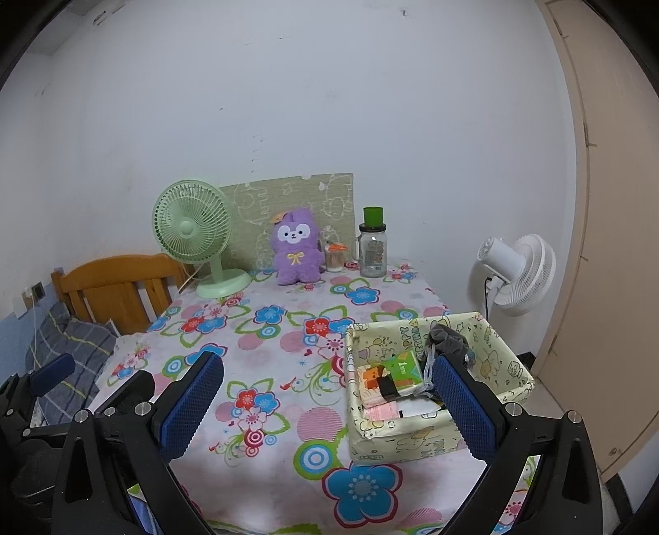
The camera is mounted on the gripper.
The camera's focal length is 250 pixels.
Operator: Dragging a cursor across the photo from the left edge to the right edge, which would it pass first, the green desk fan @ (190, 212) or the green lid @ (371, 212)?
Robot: the green desk fan
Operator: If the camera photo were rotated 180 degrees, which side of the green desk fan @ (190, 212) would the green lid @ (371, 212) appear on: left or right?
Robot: left
